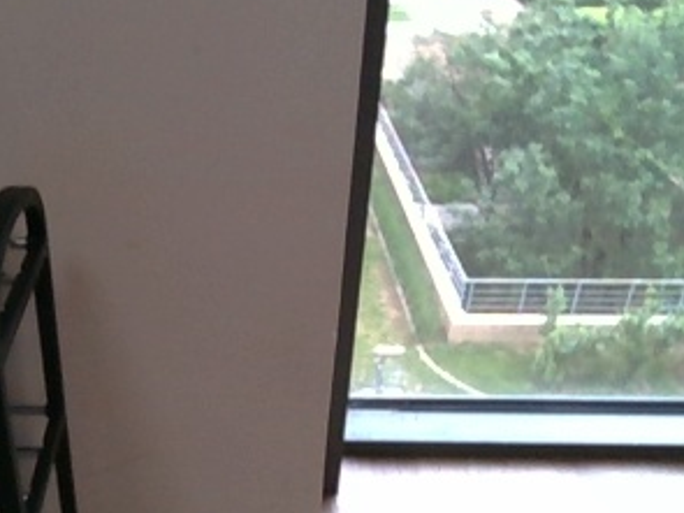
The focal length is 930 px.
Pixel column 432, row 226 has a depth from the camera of 1.23 metres.
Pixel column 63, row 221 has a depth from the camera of 0.68 metres.
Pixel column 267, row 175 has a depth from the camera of 0.70 metres.
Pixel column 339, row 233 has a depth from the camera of 0.73 metres.
